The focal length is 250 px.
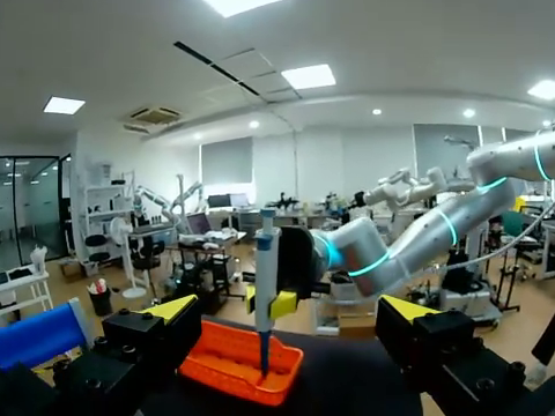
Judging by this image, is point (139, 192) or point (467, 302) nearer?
point (467, 302)

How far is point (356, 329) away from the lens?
4.804 ft

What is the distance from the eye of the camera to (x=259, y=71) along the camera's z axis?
263.6cm

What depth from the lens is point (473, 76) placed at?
2121 millimetres

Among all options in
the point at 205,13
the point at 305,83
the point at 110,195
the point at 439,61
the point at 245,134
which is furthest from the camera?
the point at 245,134

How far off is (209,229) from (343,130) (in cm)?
378.1

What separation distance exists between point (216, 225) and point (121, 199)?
2211mm

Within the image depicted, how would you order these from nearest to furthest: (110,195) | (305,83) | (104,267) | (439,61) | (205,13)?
(205,13) → (439,61) → (305,83) → (104,267) → (110,195)

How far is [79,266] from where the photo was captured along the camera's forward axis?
2.961 m

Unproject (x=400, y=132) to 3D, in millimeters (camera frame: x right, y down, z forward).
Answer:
(2590, -1614, 4558)

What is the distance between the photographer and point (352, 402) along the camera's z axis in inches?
14.40

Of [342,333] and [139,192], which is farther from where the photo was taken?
[139,192]

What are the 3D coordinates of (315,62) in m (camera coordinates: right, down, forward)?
(0.419, -1.679, 2.459)

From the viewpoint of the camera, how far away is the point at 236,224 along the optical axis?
5.641 m

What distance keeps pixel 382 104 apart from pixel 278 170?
2.758m

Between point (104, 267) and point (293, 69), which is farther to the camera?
point (104, 267)

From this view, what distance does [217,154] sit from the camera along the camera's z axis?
236.35 inches

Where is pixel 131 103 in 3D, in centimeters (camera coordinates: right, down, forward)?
(-220.5, -156.5, 296.6)

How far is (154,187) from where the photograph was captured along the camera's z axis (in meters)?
5.218

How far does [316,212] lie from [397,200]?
9.248 feet

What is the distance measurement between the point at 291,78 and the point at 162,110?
2185 millimetres

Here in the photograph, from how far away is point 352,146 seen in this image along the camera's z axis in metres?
4.921

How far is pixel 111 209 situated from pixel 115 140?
4.770 ft
